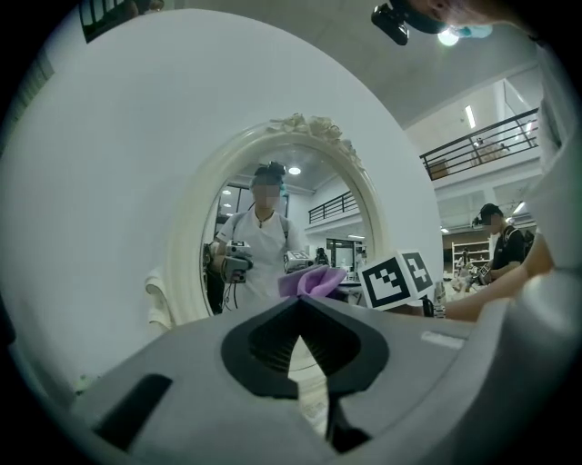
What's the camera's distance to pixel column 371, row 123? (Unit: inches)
21.4 in
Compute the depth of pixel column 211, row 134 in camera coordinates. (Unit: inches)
8.5 in
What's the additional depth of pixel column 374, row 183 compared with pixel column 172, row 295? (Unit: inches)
9.9 in
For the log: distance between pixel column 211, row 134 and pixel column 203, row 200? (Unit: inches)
5.6 in
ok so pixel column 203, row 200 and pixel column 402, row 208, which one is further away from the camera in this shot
pixel column 402, row 208
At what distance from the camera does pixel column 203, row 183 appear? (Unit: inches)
7.8 in
